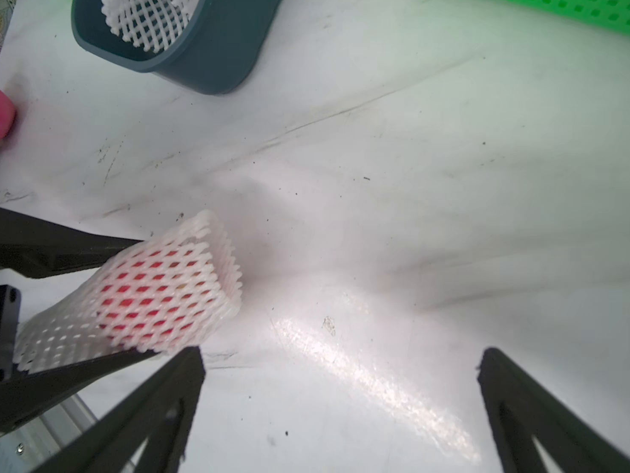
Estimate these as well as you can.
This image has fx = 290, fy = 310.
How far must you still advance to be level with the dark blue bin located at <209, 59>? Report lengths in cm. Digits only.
16
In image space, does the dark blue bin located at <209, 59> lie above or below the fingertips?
above
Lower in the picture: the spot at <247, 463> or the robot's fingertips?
the spot at <247, 463>
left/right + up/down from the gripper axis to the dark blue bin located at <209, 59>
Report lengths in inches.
left 4, then up 3
